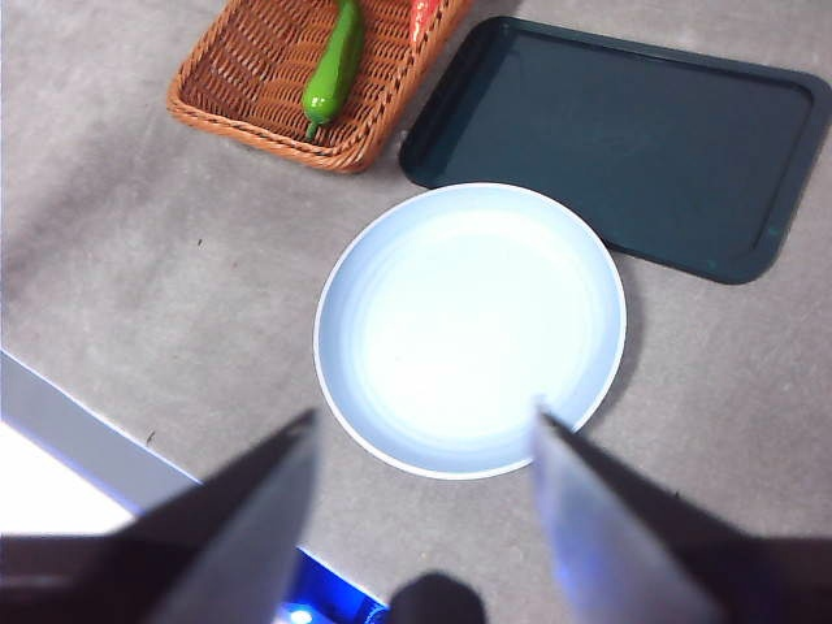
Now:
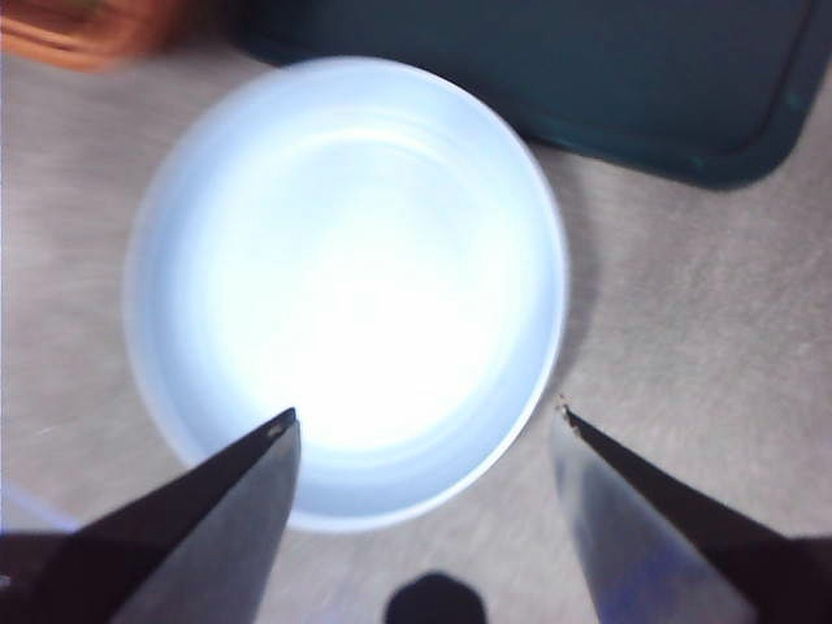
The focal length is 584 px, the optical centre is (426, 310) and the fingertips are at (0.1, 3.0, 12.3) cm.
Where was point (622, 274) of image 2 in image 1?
[661, 331]
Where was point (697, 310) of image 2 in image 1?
[713, 357]
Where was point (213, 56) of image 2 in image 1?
[389, 180]
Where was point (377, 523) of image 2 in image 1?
[477, 476]
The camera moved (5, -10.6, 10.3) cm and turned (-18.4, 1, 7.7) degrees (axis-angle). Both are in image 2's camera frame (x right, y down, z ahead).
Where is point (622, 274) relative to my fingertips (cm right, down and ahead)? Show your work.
Same point in image 1: (661, 331)
Lens distortion: small
Corrected for the turn = (661, 331) rotated by (18.4, -1, -7.7) degrees = (648, 107)
Disparity in y = 107 - 274 = -167 px
Pixels from centre = 107 - 310 = -203 px
Depth = (focal length * move down - pixels from centre * move ahead) / disparity = (584 * (-10.6) - (-203) * 10.3) / (-167) = (-6190.4 - (-2090.9)) / (-167) = -4099.5 / (-167) = 24.5 cm
Right of the camera = (x - centre x) * depth / focal length = (622 - 426) * 24.5 / 584 = 8.2 cm
Down from the camera = (y - centre y) * depth / focal length = (274 - 310) * 24.5 / 584 = -1.5 cm
From the fingertips = (right, down, depth) - fingertips = (8.2, -1.5, 24.5) - (0.1, 3.0, 12.3) = (8.1, -4.5, 12.2) cm
Between the fingers? no
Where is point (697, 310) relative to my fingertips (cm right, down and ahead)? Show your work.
Same point in image 1: (713, 357)
Lens distortion: small
Corrected for the turn = (713, 357) rotated by (18.4, -1, -7.7) degrees = (702, 127)
Disparity in y = 127 - 310 = -183 px
Pixels from centre = 127 - 310 = -183 px
Depth = (focal length * move down - pixels from centre * move ahead) / disparity = (584 * (-10.6) - (-183) * 10.3) / (-183) = (-6190.4 - (-1884.9)) / (-183) = -4305.5 / (-183) = 23.5 cm
Right of the camera = (x - centre x) * depth / focal length = (697 - 426) * 23.5 / 584 = 10.9 cm
Down from the camera = (y - centre y) * depth / focal length = (310 - 310) * 23.5 / 584 = 0.0 cm
From the fingertips = (right, down, depth) - fingertips = (10.9, 0.0, 23.5) - (0.1, 3.0, 12.3) = (10.8, -3.0, 11.2) cm
Between the fingers? no
